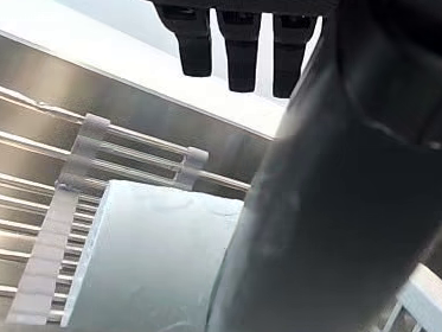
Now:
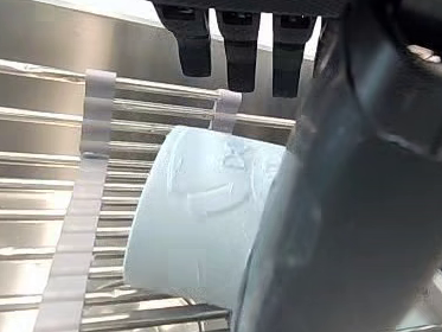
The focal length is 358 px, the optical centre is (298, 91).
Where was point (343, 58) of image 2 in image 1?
on the gripper
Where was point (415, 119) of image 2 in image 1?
on the gripper
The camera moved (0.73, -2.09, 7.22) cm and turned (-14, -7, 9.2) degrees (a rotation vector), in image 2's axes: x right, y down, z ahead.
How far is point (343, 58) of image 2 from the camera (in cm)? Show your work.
In image 1: it moves with the camera, so can't triangulate
Depth ~ 6.1 cm
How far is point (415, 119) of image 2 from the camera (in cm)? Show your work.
In image 1: it moves with the camera, so can't triangulate
Depth ~ 5.3 cm
